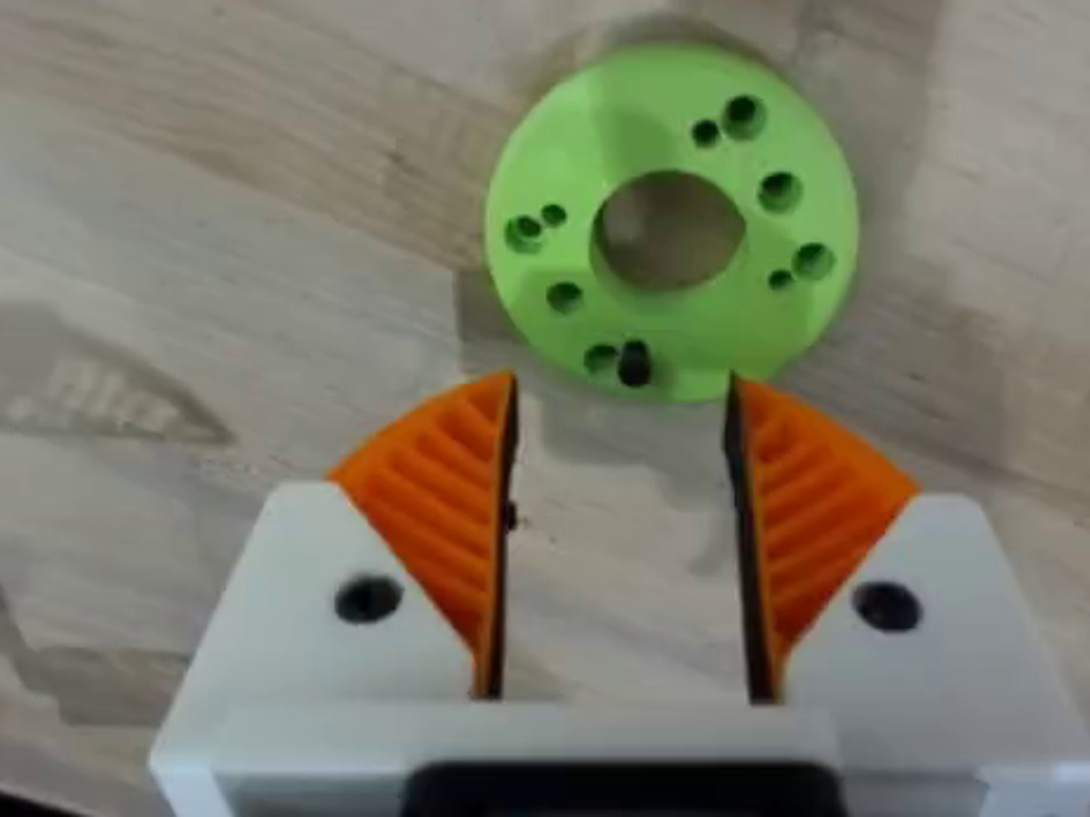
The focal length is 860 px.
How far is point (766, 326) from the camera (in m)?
0.21
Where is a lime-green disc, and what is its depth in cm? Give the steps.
Location: (683, 109)
Opposite edges: (486, 222), (858, 222)
Size in pixels = 858 - 486 = 372 px
Real size ≈ 8.8 cm
Distance from the camera = focal length * real size / size in pixels = 860 * 8.8 / 372 = 20.3 cm
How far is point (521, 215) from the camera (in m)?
0.21
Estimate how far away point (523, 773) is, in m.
0.10
